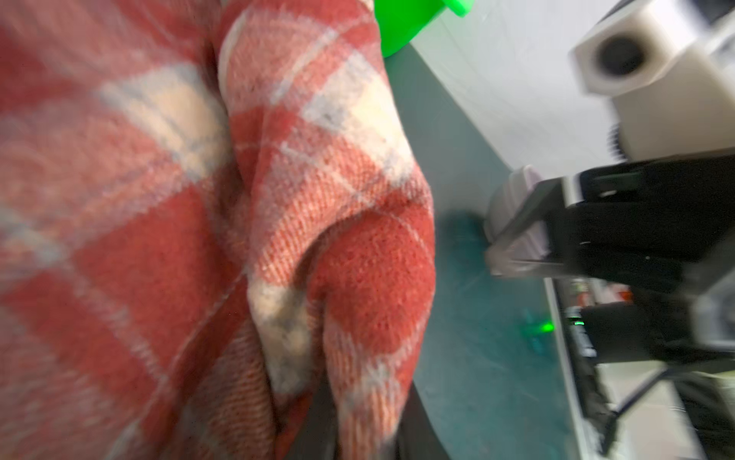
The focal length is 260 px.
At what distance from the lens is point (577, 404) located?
0.273 m

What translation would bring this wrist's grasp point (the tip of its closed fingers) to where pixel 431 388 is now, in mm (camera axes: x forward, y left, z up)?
(62, -40, -43)

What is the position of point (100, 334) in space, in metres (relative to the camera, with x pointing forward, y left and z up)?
(0.061, 0.063, -0.025)

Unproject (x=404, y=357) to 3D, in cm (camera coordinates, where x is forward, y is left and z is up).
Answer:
(6.5, -1.0, -3.1)

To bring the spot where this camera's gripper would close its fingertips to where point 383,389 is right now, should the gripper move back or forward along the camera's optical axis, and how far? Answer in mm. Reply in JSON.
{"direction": "back", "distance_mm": 34}

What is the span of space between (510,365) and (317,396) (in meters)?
0.218

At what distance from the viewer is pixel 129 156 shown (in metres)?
0.071

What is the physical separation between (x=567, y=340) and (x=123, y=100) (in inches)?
17.34

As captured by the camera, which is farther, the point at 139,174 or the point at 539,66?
the point at 539,66

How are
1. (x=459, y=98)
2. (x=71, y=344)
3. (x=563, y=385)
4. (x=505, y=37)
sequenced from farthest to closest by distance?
(x=459, y=98) → (x=505, y=37) → (x=563, y=385) → (x=71, y=344)

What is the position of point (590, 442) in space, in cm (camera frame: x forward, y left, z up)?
(25.8, -22.8, -20.5)

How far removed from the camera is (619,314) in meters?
0.316

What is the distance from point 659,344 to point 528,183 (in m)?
0.228

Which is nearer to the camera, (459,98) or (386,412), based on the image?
(386,412)

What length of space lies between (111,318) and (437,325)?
17.2 cm

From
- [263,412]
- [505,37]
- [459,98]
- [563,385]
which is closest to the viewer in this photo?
[263,412]

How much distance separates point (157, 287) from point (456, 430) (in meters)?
0.175

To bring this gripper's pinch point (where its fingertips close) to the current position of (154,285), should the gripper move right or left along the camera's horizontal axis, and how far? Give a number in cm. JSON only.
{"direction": "left", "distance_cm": 5.8}

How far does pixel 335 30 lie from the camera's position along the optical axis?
3.31 inches

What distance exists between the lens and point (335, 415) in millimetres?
64

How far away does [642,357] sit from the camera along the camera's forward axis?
291 mm

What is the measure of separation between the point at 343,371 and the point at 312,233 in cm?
3.6

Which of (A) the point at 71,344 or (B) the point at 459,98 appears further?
(B) the point at 459,98

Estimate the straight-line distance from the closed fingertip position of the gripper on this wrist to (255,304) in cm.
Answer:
4.7

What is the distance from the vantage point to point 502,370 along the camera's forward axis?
0.697 ft

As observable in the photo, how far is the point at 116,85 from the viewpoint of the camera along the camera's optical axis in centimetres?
7.4

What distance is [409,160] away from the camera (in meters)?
0.086
